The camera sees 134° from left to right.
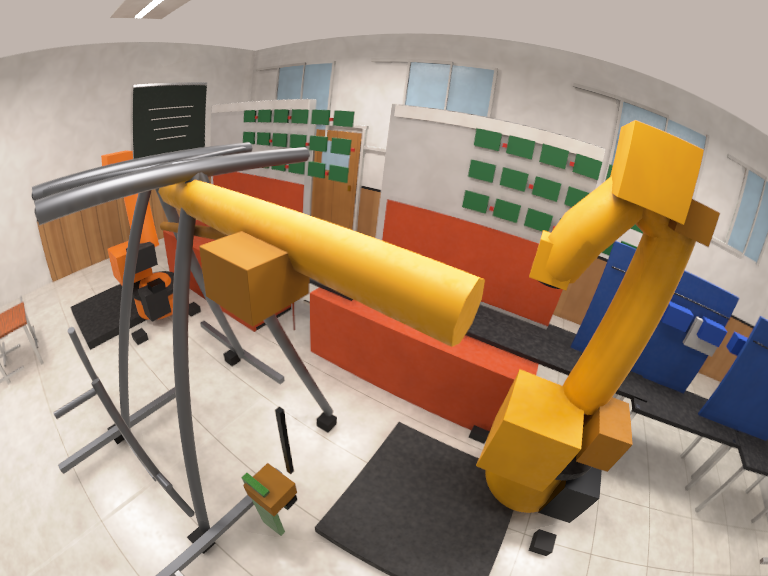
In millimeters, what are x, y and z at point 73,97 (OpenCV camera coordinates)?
(-5590, -3430, 3233)

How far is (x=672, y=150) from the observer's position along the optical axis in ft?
3.017

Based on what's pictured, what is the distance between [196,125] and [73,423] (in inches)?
251.66

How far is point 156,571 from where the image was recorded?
1.303 m

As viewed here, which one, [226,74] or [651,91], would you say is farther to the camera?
[226,74]

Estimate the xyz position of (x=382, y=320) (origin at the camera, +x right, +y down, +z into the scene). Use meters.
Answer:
(-0.014, 0.313, 3.143)

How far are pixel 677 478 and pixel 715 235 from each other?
12.255 ft

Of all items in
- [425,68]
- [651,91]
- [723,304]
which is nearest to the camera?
[723,304]

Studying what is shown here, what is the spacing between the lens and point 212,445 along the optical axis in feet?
8.039

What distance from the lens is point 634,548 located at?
1666mm

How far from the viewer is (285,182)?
399.7cm

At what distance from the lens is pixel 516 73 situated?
4104 mm

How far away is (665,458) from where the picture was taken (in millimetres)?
2524

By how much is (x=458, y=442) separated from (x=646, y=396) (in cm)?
194.3

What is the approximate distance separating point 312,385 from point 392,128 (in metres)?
2.692

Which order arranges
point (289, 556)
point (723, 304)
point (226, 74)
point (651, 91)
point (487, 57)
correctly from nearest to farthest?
point (289, 556) < point (723, 304) < point (651, 91) < point (487, 57) < point (226, 74)

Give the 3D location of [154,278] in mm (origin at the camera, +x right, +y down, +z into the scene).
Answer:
(-3172, -131, 3757)

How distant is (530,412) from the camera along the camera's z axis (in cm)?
173.8

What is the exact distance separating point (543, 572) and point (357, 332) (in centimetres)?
285.9

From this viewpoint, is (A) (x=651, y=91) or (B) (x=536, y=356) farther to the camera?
(A) (x=651, y=91)

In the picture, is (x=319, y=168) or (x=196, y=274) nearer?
(x=196, y=274)

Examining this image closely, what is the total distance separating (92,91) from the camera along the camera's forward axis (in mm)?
3521

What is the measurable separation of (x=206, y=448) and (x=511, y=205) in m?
3.644
